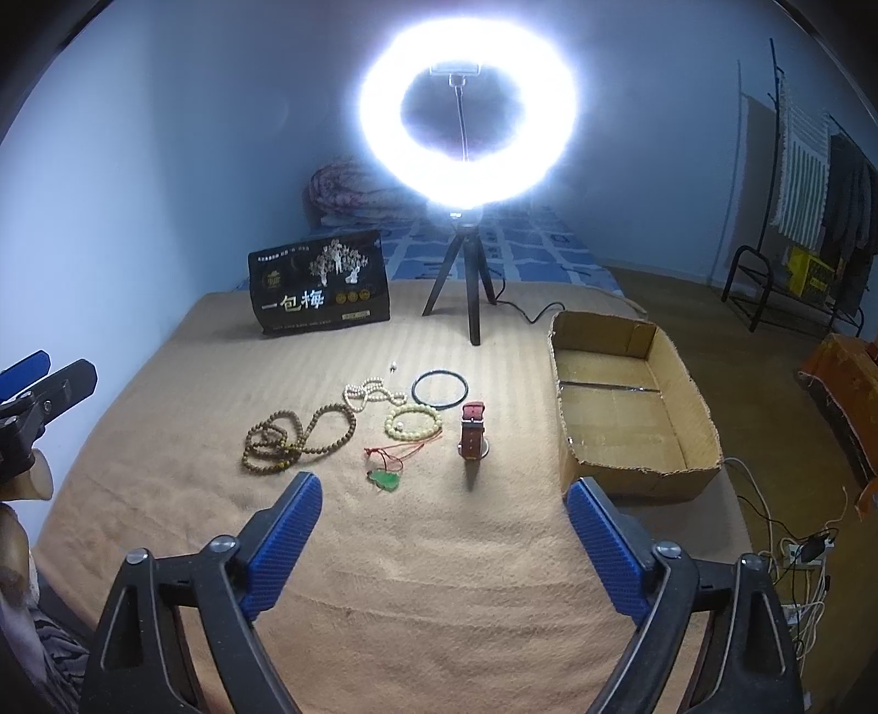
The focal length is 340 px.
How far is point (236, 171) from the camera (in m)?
0.690
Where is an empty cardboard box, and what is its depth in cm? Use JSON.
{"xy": [631, 418], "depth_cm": 36.4}
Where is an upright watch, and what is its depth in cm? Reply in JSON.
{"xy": [472, 431], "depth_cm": 31.1}
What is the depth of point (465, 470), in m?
0.330
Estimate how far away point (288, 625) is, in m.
0.206
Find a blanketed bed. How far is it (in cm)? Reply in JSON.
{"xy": [439, 604], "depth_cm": 22.9}
